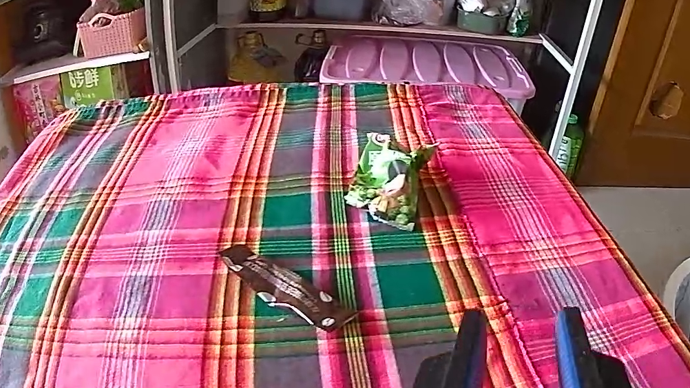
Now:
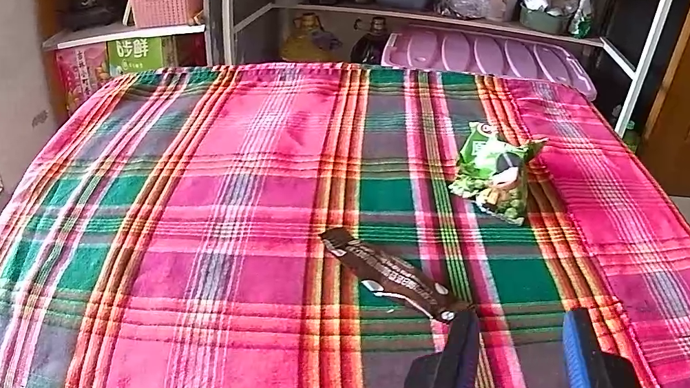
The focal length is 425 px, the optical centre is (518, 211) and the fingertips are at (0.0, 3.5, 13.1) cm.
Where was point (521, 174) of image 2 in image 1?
[409, 180]
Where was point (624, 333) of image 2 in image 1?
[508, 332]
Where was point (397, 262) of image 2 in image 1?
[287, 274]
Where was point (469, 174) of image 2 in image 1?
[364, 183]
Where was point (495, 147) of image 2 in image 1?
[387, 155]
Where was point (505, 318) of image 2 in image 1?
[386, 322]
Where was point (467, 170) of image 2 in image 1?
[363, 180]
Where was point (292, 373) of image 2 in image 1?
[196, 380]
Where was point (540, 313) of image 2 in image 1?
[422, 316]
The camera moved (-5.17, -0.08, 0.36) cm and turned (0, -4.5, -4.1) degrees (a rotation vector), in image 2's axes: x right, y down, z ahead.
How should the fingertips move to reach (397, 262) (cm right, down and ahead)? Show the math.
Match in image 1: (287, 274)
Lens distortion: too large to triangulate
Depth ~ 22.0 cm
Right of the camera ~ -6.5 cm
Down from the camera ~ 2.7 cm
Offset = (right, down, depth) - fingertips = (-6.5, 2.7, 22.0) - (0.0, 3.5, 13.1) = (-6.5, -0.8, 8.9) cm
Between the fingers? no
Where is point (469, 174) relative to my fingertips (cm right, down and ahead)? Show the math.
Match in image 1: (364, 183)
Lens distortion: too large to triangulate
Depth ~ 29.4 cm
Right of the camera = (x - centre x) * depth / focal length = (469 - 518) * 29.4 / 425 = -3.4 cm
Down from the camera = (y - centre y) * depth / focal length = (174 - 211) * 29.4 / 425 = -2.6 cm
Offset = (right, down, depth) - fingertips = (-3.4, -2.6, 29.4) - (0.0, 3.5, 13.1) = (-3.4, -6.1, 16.3) cm
Between the fingers? no
